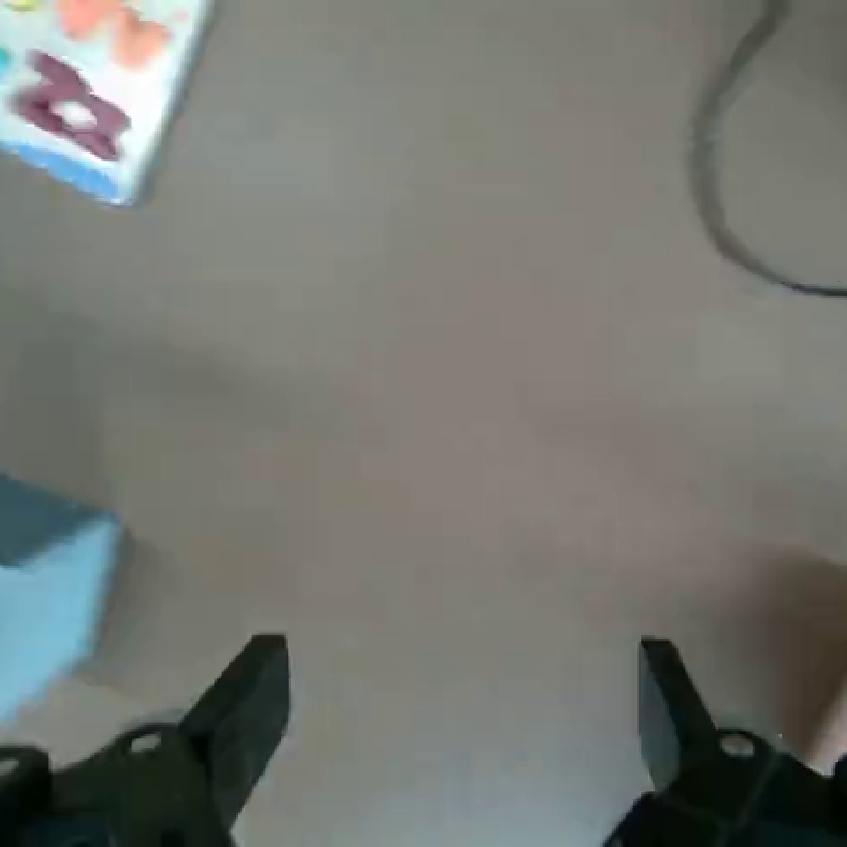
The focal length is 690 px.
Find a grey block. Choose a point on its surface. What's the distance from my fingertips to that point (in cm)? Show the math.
Where the fingertips would meet: pixel (466, 655), depth ≈ 15.6 cm
Grey block: pixel (4, 592), depth ≈ 31.1 cm
Ahead = object depth - fingertip depth = 31.1 - 15.6 = 15.5 cm
Right of the fingertips ≈ -22.0 cm
Down from the fingertips ≈ 2.2 cm
Distance = √(ahead² + right² + down²) = √(15.5² + (-22.0)² + 2.2²) = 27.0 cm
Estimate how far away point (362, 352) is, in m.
0.363
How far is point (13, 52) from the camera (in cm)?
33.4
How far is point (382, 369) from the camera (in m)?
0.364
